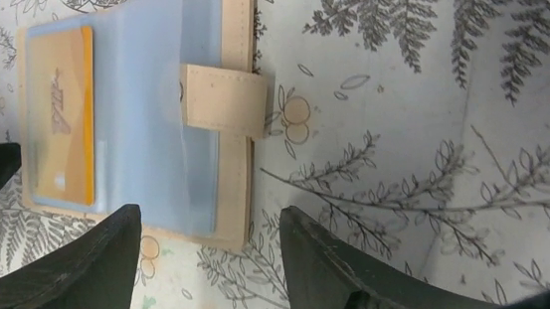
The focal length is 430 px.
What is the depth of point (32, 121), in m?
0.25
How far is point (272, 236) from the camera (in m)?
0.16
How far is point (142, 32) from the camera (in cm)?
19.1
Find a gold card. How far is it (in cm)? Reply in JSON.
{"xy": [60, 81], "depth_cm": 22.2}
